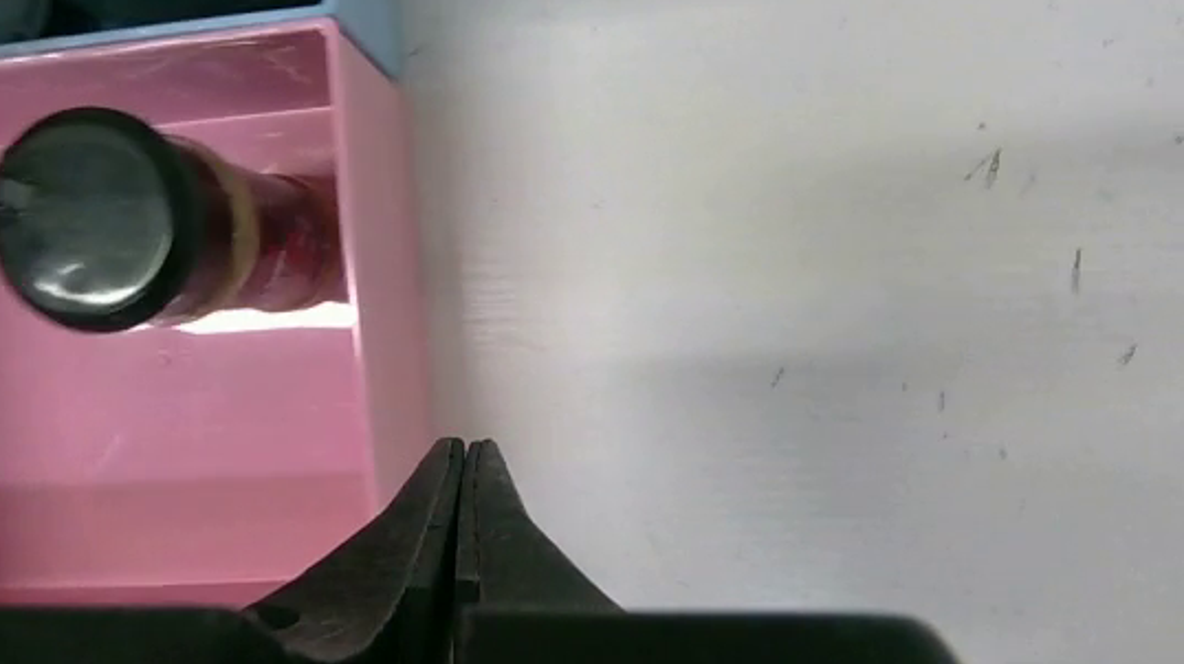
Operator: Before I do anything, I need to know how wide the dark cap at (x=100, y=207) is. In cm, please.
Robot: 3.9 cm
